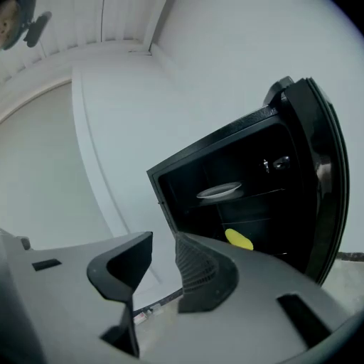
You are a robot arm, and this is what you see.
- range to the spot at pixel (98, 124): 0.58 metres
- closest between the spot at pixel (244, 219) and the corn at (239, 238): the corn at (239, 238)
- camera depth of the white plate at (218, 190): 0.40 metres
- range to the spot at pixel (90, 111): 0.55 metres
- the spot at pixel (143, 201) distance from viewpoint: 0.68 metres
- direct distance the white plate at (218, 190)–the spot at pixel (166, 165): 0.22 metres
